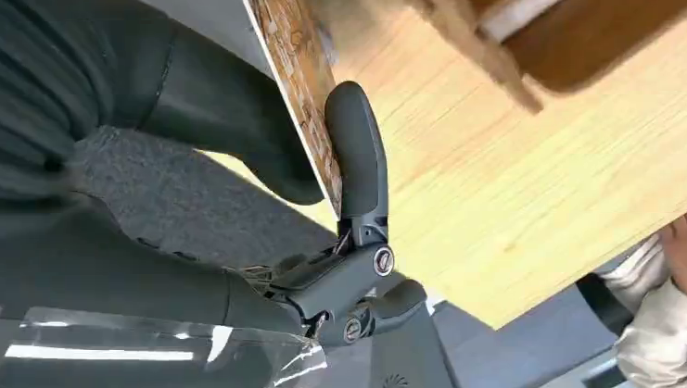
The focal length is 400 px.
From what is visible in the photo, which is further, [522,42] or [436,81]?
[436,81]

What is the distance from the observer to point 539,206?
374 millimetres

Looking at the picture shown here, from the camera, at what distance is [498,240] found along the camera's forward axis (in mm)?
397

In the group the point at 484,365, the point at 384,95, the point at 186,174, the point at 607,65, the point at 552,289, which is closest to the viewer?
the point at 607,65

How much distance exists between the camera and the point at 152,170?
1272 millimetres

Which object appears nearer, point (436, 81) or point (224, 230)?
point (436, 81)

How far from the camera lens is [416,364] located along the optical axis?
1.221 meters

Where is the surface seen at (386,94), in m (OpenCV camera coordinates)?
(0.028, -0.066, 0.263)

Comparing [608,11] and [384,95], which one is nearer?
[608,11]

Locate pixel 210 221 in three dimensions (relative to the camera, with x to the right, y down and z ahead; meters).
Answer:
(-0.473, 0.099, 1.450)

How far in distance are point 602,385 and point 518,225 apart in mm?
3344

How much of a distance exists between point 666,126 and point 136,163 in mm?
1284

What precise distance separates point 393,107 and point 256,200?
4.009 ft

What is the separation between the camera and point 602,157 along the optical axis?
34.8cm

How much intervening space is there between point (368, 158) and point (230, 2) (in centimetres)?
12.0

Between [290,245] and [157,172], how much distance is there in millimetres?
563

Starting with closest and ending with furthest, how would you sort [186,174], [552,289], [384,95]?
[384,95], [552,289], [186,174]

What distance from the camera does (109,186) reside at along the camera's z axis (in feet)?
4.201

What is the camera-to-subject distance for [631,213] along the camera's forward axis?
415 mm

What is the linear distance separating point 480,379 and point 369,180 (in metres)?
3.023

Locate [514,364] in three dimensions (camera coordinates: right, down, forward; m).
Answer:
(1.149, 1.149, 2.673)

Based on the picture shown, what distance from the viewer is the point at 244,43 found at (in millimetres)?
204

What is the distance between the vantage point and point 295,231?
1553 mm
